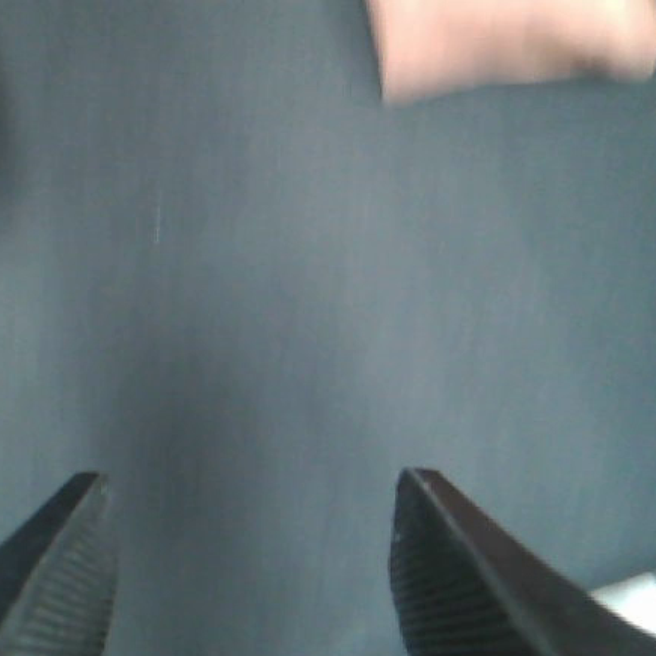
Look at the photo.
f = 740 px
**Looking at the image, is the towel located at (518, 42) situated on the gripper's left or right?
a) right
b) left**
a)

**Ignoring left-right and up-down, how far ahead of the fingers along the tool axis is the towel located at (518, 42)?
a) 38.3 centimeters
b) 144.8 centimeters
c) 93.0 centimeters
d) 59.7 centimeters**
a)

